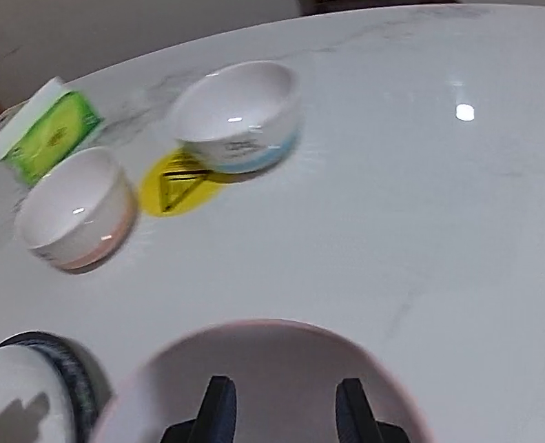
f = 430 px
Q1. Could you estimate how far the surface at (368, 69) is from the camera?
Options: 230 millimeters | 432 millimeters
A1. 432 millimeters

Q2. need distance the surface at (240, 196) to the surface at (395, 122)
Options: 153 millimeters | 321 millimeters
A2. 153 millimeters

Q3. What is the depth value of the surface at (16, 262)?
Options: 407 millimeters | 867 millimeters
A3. 407 millimeters

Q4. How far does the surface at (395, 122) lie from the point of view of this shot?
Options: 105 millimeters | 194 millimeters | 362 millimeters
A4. 362 millimeters

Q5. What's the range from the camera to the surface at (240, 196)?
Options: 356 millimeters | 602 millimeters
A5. 356 millimeters

